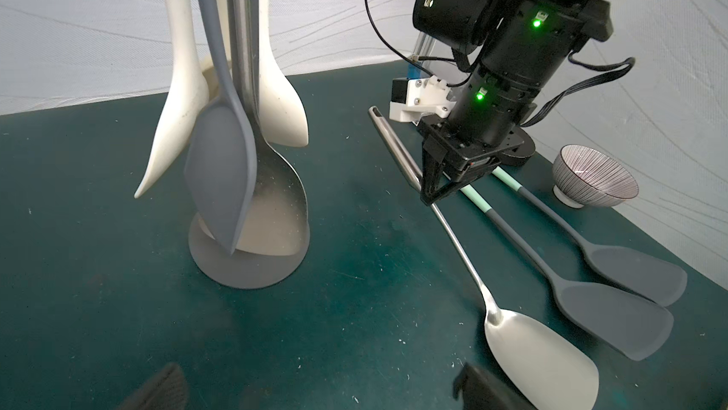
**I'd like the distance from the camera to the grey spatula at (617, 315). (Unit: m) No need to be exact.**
0.31

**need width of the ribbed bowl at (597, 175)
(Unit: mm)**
117

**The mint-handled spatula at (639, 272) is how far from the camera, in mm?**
360

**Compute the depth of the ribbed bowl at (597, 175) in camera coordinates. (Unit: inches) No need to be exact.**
18

